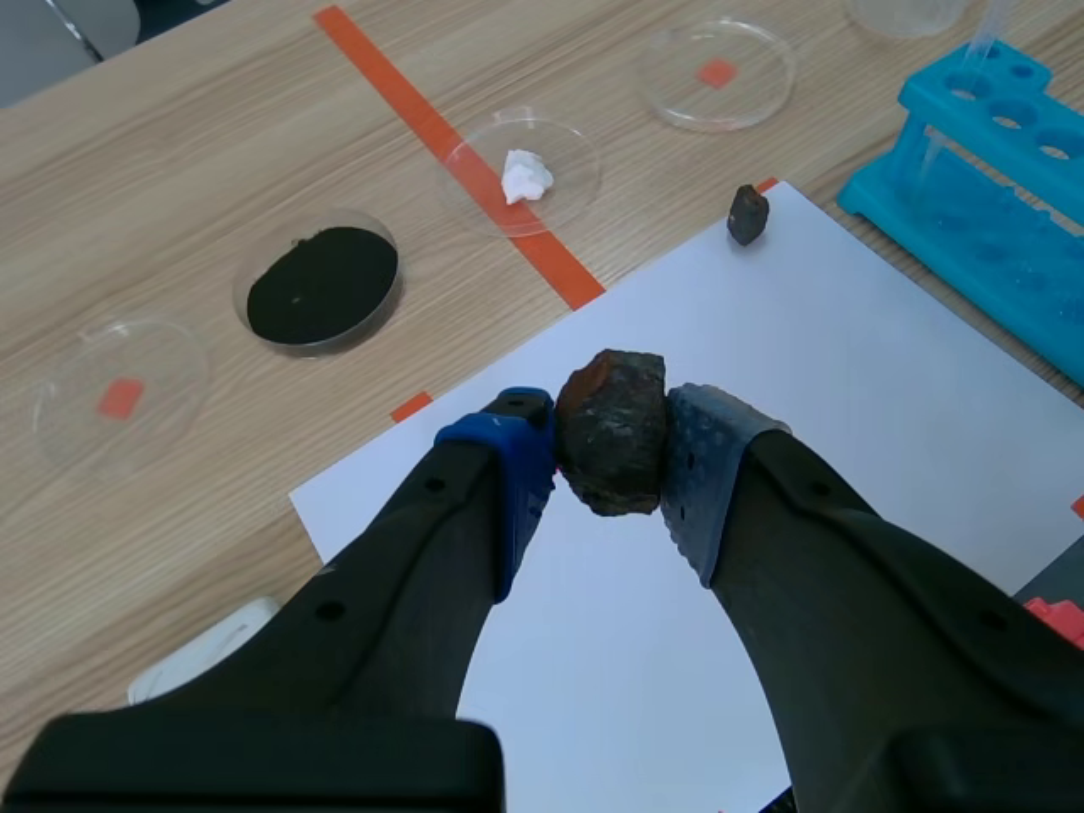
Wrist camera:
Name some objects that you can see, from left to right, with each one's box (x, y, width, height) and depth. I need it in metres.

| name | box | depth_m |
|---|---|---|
| clear petri dish | [32, 318, 176, 158] | 0.329 |
| white plastic object | [127, 596, 152, 109] | 0.253 |
| petri dish with black powder | [234, 210, 167, 146] | 0.343 |
| white paper sheet | [291, 185, 793, 628] | 0.246 |
| clear petri dish | [439, 107, 162, 130] | 0.373 |
| white plastic object | [501, 149, 53, 56] | 0.351 |
| clear petri dish | [635, 19, 161, 113] | 0.392 |
| blue test tube rack | [838, 42, 246, 342] | 0.301 |

